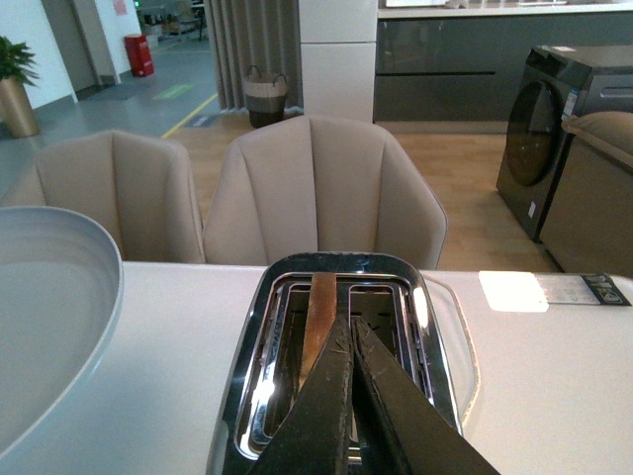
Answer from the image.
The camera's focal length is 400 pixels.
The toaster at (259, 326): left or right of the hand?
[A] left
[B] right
[A] left
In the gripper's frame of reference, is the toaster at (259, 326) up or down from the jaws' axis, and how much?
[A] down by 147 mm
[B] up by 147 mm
[A] down by 147 mm
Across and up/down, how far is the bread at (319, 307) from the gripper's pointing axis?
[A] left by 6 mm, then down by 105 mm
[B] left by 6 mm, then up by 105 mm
[A] left by 6 mm, then down by 105 mm
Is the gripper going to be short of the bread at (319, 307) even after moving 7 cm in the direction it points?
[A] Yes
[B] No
[A] Yes
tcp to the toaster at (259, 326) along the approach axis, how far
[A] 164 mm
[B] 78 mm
[A] 164 mm
